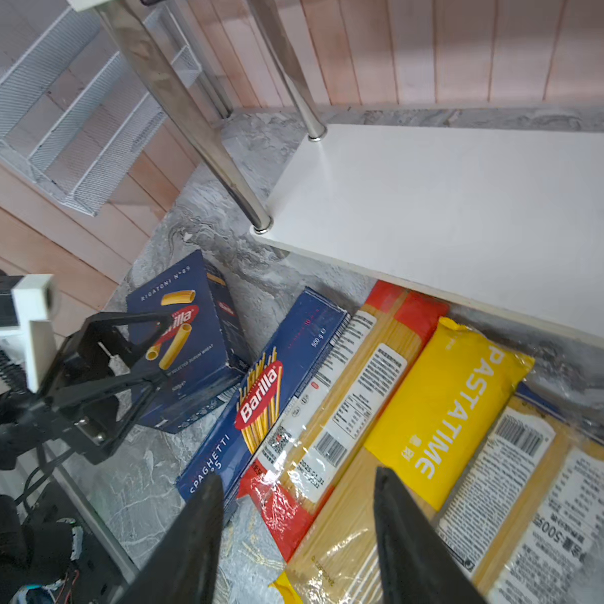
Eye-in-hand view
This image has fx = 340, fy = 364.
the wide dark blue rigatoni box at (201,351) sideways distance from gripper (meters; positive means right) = -0.11
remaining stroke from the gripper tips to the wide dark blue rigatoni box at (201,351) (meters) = 0.27
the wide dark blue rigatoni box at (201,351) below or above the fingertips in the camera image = above
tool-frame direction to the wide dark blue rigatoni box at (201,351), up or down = down
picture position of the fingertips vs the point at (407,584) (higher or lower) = higher
